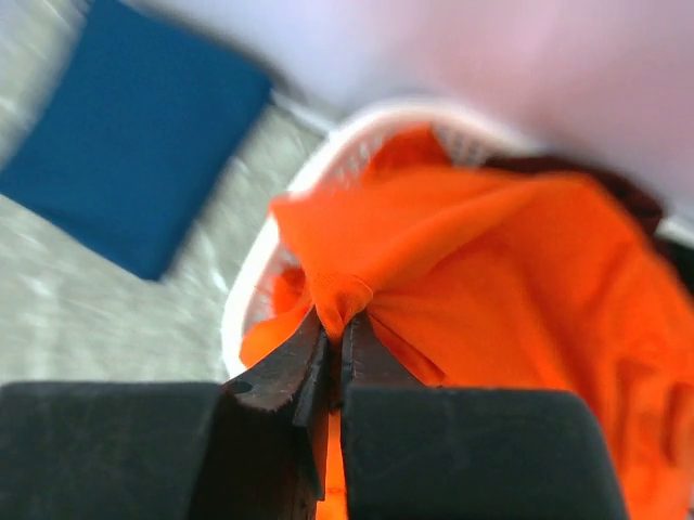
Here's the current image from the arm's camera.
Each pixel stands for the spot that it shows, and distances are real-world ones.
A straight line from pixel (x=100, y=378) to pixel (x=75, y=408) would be 42 centimeters long.
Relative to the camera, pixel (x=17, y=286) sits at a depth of 41 centimeters.
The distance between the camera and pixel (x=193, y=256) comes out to 38 centimeters.
